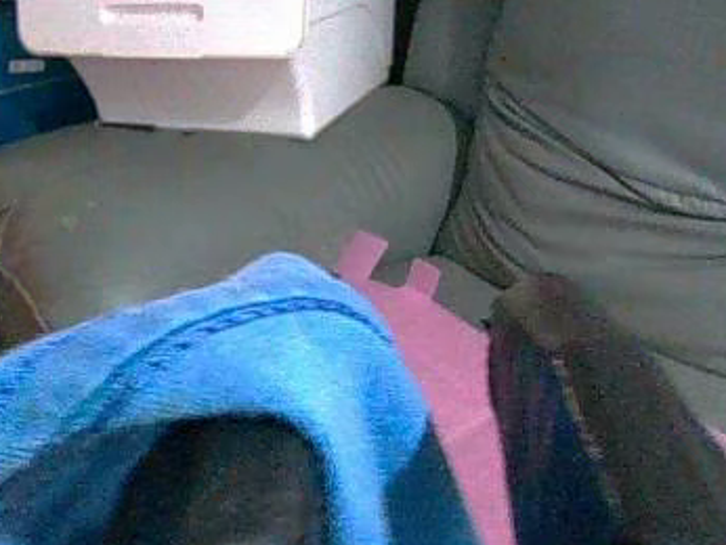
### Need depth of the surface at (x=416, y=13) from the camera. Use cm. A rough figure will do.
111 cm.

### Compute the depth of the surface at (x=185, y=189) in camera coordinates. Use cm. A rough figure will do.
Roughly 84 cm.

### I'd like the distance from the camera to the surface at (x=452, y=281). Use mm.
914 mm.

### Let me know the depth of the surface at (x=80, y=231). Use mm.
It's 775 mm away.

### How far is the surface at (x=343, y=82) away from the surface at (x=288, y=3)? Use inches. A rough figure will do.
The distance is about 7 in.

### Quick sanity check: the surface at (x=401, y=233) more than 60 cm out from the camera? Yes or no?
yes

